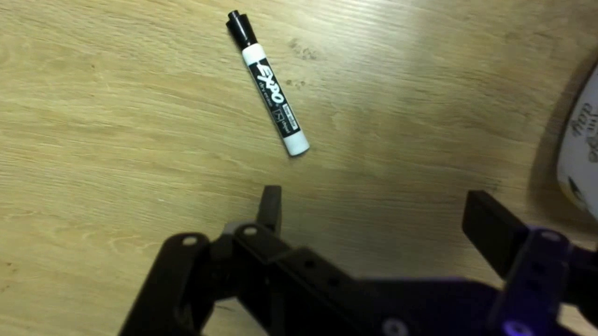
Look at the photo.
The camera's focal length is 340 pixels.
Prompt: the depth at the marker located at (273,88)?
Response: ~28.1 centimeters.

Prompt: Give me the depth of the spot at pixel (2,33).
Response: ~29.6 centimeters.

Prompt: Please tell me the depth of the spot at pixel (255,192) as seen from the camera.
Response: ~32.2 centimeters.

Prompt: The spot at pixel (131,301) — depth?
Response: ~36.9 centimeters.

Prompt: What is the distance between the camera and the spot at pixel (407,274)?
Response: ~33.7 centimeters.

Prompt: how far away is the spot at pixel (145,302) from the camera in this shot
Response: ~8.8 centimeters.

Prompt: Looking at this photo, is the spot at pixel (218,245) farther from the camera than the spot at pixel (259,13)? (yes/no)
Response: No.

